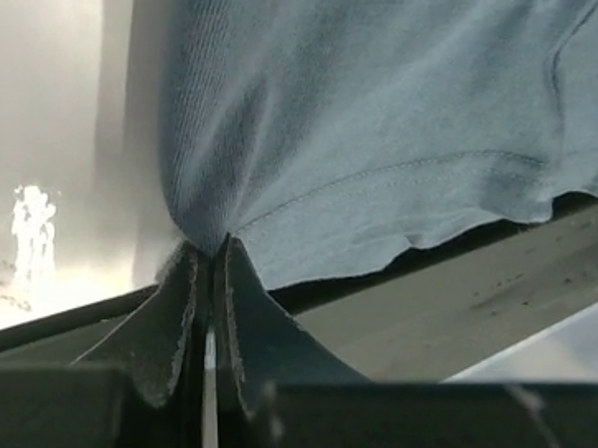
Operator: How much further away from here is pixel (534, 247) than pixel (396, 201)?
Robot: 11.4 cm.
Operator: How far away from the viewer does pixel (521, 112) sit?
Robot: 20.2 cm.
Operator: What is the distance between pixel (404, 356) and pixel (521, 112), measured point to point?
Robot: 14.0 cm.
